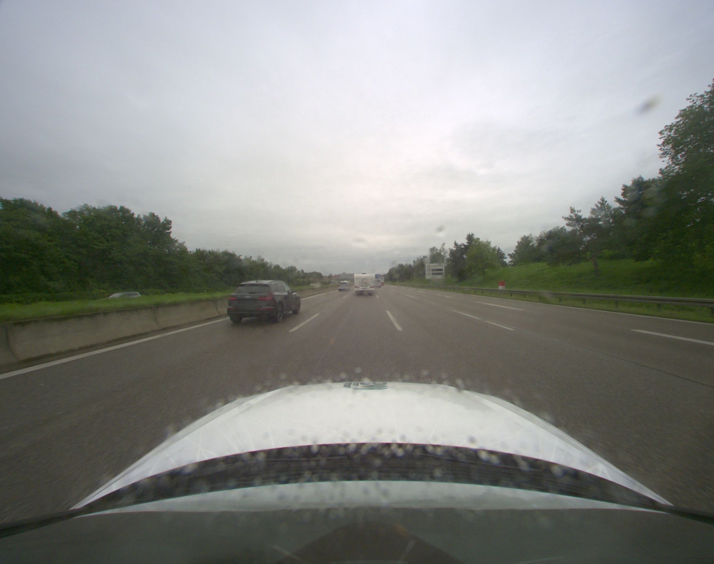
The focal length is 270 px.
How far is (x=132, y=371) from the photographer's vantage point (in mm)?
4704

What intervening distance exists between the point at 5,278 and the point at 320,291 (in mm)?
28852

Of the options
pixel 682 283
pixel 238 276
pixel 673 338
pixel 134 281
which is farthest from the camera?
pixel 238 276

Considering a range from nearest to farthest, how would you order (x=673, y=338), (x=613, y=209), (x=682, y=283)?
(x=673, y=338), (x=682, y=283), (x=613, y=209)

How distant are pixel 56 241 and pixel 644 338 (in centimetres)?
5495

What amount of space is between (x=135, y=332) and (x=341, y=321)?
646cm

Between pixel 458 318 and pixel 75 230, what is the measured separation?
5636cm

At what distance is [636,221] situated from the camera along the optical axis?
20684 mm

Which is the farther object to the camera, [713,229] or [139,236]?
[139,236]

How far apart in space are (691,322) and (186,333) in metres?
16.6

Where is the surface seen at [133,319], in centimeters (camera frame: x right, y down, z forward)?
(-678, 116, 794)

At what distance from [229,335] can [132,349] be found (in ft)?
7.06

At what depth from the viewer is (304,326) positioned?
924 cm

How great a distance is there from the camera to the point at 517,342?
21.6 ft

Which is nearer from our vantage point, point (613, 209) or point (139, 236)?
point (613, 209)

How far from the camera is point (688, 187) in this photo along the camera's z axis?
58.0 ft

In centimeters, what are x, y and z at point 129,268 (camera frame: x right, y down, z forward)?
(-3631, -184, 4165)

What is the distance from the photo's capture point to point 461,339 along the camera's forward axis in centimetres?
696

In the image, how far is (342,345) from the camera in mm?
6513

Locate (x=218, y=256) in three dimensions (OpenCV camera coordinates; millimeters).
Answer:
(-37405, -6201, 69758)

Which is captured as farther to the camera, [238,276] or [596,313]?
[238,276]

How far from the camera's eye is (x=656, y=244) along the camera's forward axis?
64.8 ft

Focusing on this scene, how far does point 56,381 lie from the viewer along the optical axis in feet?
13.9
